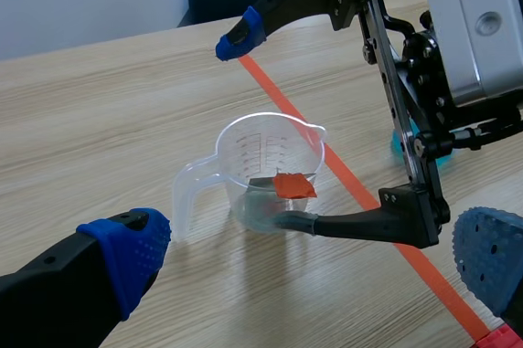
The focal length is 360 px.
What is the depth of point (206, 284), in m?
0.32
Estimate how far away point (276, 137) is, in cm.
34.7
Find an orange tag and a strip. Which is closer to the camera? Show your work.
Orange tag: at (290, 185), depth ≈ 19.8 cm
Strip: at (436, 281), depth ≈ 33.9 cm
Compare the depths: 19.8 < 33.9
Closer to the camera: orange tag
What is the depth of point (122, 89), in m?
0.47
